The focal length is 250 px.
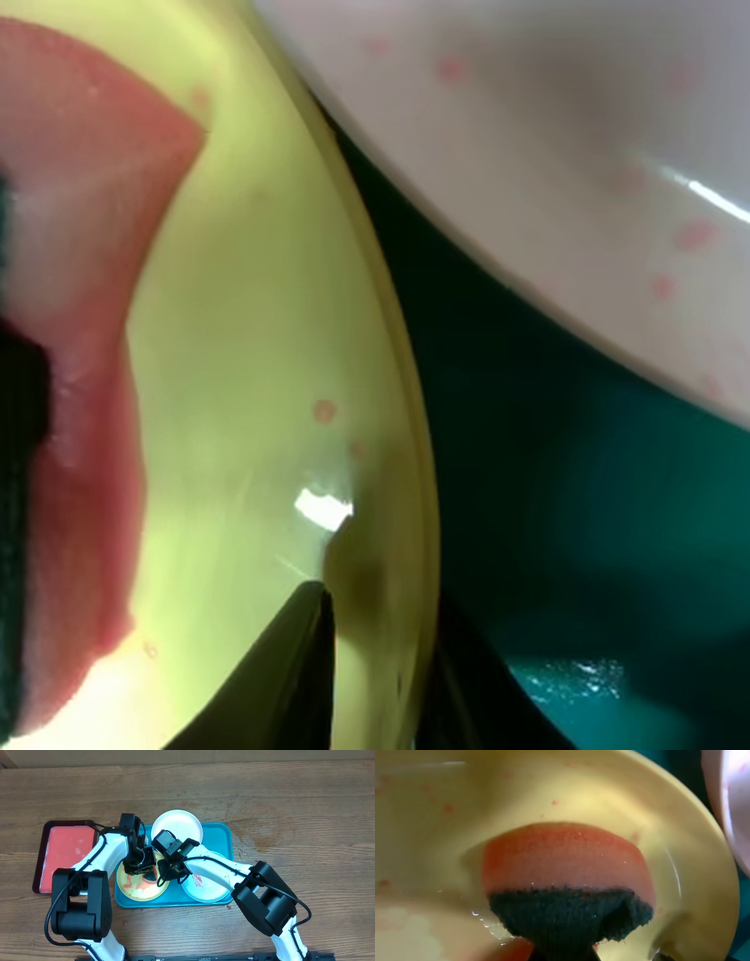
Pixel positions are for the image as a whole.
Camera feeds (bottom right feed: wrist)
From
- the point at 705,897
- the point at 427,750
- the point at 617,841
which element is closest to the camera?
the point at 427,750

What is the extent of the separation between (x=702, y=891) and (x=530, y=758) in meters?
0.09

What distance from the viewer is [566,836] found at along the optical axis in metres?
0.08

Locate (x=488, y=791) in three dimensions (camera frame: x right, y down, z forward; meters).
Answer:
(-0.022, -0.019, 0.073)

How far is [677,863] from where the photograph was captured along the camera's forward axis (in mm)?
99

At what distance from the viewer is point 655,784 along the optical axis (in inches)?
3.00

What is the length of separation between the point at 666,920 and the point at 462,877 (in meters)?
0.09

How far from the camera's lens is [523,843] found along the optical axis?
7.9 centimetres

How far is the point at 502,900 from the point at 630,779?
0.182ft

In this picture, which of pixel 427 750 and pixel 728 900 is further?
pixel 728 900

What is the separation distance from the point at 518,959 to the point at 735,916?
0.10 m

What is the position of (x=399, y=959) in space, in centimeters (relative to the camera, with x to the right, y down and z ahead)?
(-6.3, 4.0, 9.4)

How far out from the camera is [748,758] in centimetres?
8.6

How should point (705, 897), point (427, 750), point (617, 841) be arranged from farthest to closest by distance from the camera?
point (705, 897) > point (617, 841) > point (427, 750)

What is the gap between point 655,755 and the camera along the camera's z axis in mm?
81

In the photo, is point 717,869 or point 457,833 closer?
point 457,833

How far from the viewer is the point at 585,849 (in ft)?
0.27

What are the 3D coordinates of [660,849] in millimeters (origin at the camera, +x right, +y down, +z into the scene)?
(38, -2, 95)

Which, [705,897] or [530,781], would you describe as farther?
[705,897]

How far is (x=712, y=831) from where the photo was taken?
0.09 m

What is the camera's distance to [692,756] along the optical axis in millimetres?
84
